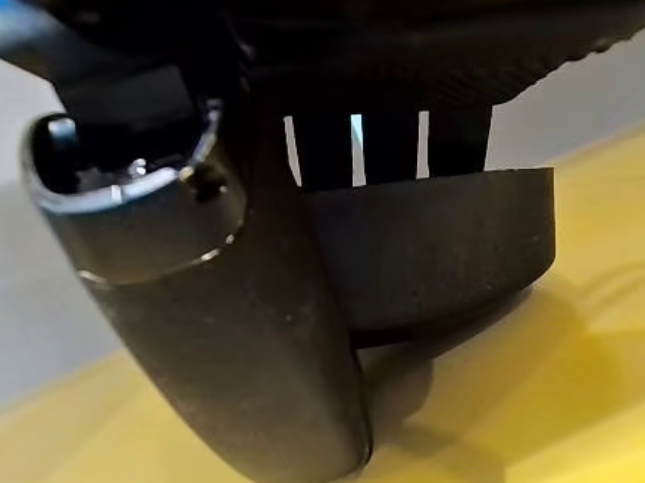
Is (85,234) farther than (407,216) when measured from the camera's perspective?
No

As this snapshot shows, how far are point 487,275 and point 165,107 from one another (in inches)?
2.76

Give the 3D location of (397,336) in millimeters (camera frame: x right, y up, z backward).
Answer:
(16, -21, -95)

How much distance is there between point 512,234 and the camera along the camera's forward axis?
96mm

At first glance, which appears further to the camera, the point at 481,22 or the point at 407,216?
the point at 407,216

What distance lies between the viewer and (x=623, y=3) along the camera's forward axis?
0.051 metres

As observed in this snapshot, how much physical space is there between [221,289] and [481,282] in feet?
0.192

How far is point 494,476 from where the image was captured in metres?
0.080

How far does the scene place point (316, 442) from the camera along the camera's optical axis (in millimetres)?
78

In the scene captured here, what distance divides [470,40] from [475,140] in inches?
2.91

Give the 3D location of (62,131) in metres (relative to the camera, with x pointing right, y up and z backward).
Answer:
(-0.035, 0.015, -0.064)

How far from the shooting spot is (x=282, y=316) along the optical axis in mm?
66

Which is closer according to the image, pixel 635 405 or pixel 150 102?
pixel 150 102

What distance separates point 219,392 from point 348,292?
1.21 inches

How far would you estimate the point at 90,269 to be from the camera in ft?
0.195

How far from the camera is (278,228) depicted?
65mm

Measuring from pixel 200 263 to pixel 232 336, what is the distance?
1.3 cm

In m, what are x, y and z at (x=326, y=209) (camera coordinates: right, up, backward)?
(0.001, 0.006, -0.084)

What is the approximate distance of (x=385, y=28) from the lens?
0.054 m

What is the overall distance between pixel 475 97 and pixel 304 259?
0.040 metres

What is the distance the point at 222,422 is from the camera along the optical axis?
2.88 inches
